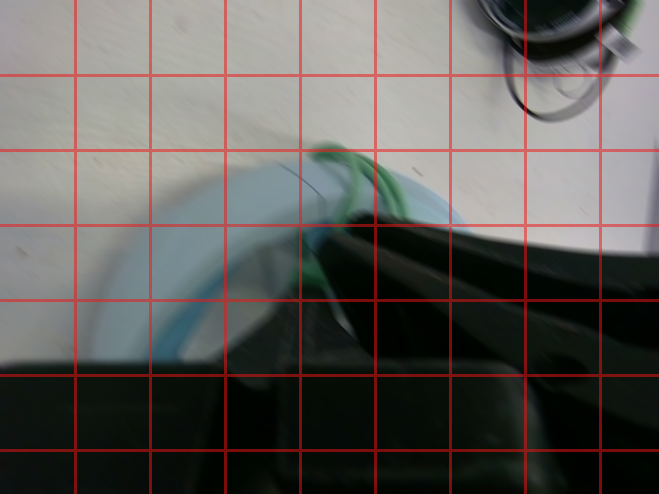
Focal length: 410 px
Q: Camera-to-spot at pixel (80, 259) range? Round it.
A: 17 cm.
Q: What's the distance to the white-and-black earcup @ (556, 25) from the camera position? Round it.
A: 26 cm.
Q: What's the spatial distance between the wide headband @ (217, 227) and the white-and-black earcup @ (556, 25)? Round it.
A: 26 cm.
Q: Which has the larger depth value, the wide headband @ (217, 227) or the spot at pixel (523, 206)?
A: The spot at pixel (523, 206).
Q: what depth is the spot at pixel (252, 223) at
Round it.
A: 12 cm.
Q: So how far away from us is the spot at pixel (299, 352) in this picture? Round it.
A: 9 cm.
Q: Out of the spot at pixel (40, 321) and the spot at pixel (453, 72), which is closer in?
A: The spot at pixel (40, 321).
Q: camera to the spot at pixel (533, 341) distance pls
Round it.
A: 7 cm.
